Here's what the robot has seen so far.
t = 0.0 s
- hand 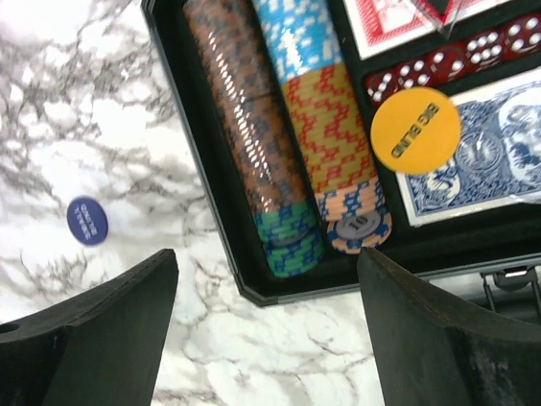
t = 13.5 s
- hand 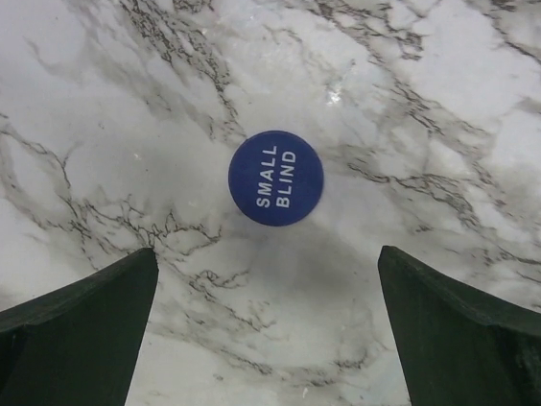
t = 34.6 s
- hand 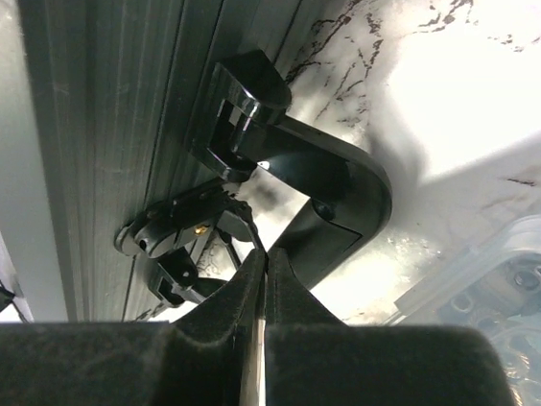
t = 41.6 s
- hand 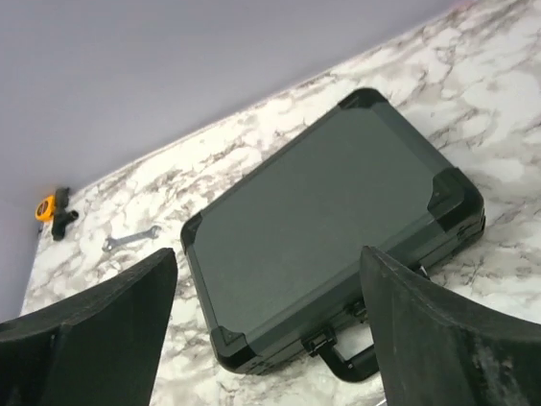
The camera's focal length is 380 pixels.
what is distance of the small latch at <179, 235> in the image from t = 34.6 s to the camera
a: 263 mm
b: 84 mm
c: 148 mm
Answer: c: 148 mm
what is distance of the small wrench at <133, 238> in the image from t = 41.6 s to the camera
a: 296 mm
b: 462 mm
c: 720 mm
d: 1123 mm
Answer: c: 720 mm
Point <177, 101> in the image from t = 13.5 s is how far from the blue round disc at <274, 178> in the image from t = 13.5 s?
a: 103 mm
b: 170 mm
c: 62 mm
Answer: c: 62 mm
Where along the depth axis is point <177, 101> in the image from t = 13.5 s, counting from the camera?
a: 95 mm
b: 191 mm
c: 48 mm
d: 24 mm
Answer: b: 191 mm
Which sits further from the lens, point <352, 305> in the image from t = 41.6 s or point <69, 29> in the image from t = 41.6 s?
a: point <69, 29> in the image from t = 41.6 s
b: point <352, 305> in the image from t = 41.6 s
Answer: a: point <69, 29> in the image from t = 41.6 s
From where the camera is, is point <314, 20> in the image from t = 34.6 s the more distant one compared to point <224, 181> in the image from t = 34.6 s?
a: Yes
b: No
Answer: b: No
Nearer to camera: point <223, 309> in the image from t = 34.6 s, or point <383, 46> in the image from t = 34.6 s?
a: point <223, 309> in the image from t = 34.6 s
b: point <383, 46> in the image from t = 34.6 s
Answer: a: point <223, 309> in the image from t = 34.6 s
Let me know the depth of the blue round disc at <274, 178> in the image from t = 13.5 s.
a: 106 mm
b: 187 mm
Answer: b: 187 mm
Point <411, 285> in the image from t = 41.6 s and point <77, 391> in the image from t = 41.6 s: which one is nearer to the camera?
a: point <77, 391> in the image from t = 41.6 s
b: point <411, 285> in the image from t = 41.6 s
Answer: a: point <77, 391> in the image from t = 41.6 s
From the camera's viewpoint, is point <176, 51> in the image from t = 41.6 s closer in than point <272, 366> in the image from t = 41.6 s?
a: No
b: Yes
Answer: a: No
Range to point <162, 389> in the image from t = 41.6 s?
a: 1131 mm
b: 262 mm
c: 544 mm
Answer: c: 544 mm
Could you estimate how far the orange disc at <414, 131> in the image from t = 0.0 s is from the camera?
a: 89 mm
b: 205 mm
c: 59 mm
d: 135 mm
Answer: b: 205 mm
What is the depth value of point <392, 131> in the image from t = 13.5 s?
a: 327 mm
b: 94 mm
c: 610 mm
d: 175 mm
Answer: d: 175 mm
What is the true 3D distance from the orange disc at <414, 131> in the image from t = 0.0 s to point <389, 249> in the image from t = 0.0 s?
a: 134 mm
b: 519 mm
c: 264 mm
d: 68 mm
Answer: d: 68 mm
